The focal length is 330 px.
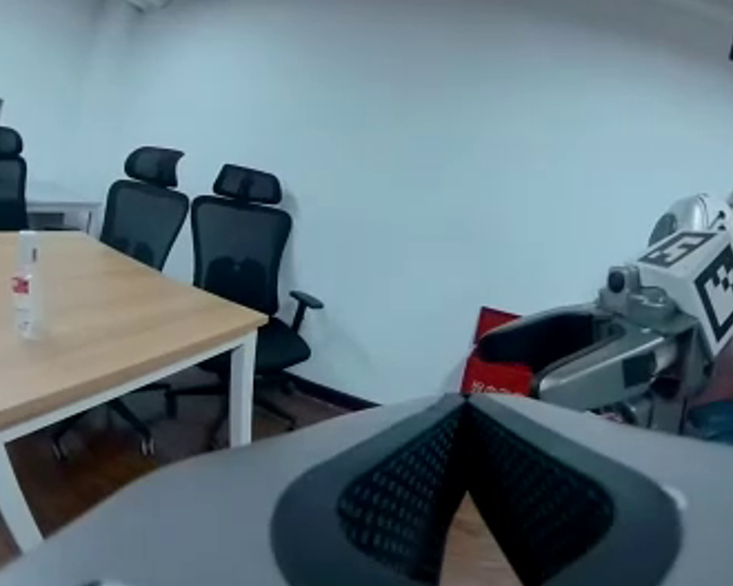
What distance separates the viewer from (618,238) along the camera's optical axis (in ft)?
3.310

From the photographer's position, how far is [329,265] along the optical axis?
5.137ft

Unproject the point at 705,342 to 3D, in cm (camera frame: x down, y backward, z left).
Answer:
(4.4, -14.8, -21.3)

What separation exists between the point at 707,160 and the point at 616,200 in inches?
16.72

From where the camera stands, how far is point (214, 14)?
1.604m

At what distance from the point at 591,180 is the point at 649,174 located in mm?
237

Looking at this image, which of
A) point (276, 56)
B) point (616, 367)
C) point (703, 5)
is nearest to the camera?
point (616, 367)

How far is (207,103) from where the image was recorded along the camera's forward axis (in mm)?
1711

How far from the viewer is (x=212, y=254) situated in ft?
4.597

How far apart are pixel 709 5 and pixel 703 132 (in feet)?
1.877

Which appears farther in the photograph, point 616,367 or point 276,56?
point 276,56

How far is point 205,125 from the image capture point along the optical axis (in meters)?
1.741

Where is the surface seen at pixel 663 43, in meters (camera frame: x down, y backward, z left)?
(-0.951, -0.711, -1.065)

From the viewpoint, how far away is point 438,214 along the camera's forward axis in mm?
1300

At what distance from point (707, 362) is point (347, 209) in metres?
1.415

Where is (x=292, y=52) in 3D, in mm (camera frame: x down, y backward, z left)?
(-1122, -1424, 429)

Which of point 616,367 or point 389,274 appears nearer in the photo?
point 616,367

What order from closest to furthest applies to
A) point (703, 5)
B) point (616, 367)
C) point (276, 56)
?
point (616, 367) → point (703, 5) → point (276, 56)

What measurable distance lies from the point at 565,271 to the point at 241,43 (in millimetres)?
1976

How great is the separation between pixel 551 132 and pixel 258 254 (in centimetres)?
127.4

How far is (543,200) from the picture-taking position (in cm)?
110.6

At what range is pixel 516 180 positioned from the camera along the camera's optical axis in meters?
1.134

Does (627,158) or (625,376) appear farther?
(627,158)
